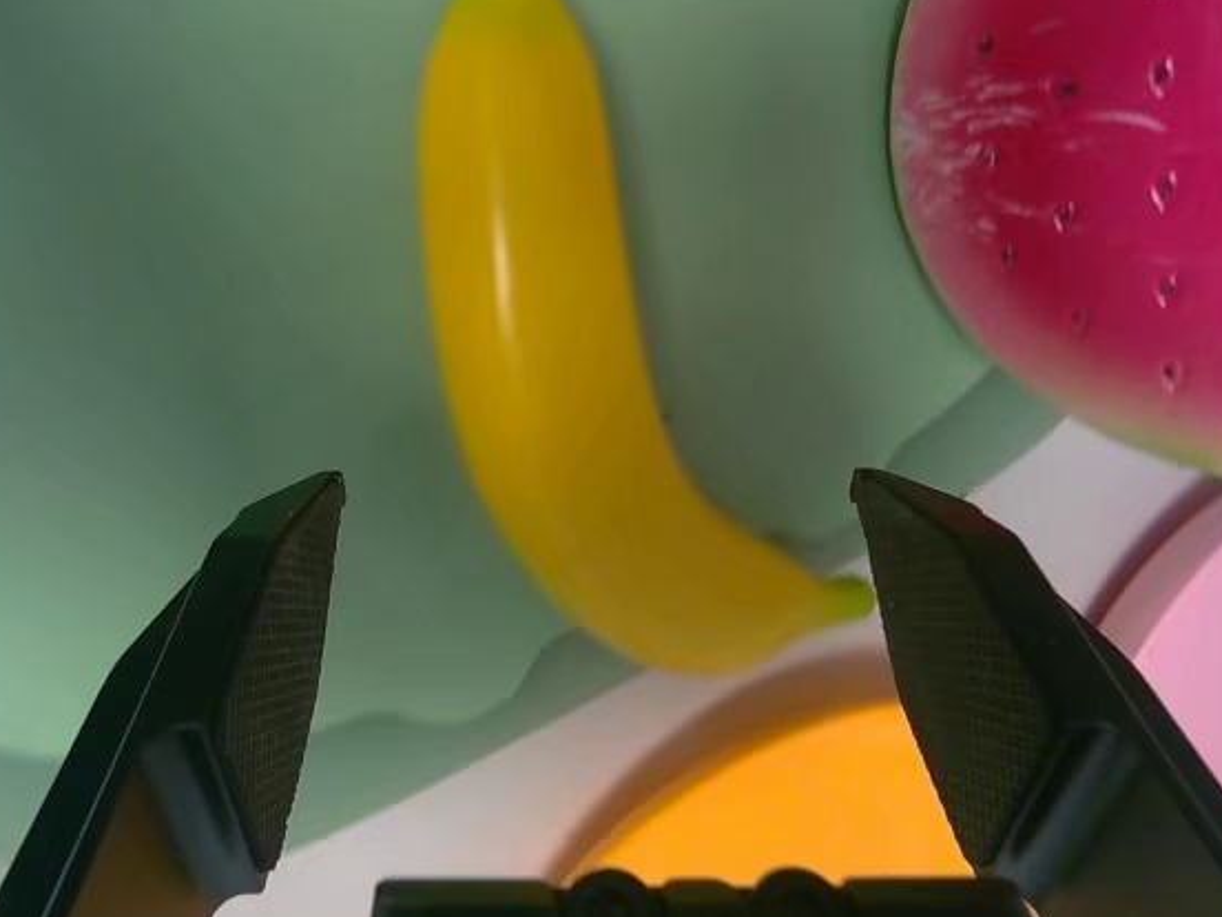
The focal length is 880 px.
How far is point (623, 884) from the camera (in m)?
0.064
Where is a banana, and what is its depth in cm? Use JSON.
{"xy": [554, 364], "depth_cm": 15.4}
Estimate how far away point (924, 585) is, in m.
0.105
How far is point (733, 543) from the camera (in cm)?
18.4
